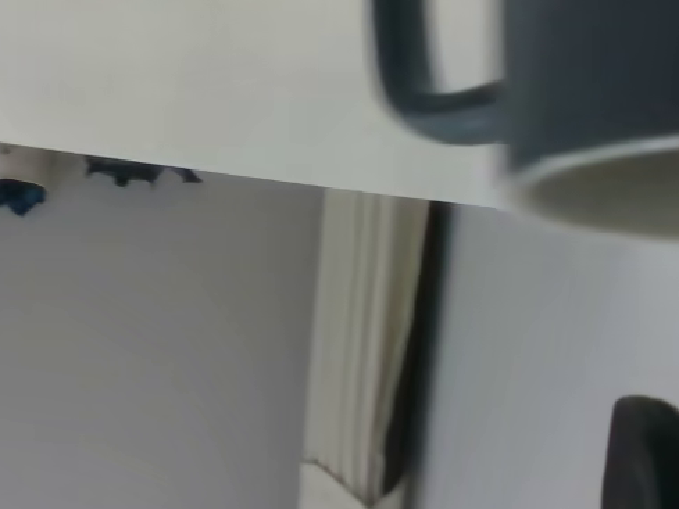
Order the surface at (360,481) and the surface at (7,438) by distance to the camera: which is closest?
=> The surface at (360,481).
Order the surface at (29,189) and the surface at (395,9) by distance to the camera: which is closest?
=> The surface at (395,9).
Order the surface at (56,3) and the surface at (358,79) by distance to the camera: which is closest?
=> The surface at (56,3).
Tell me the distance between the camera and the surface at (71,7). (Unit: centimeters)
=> 35.0 cm.
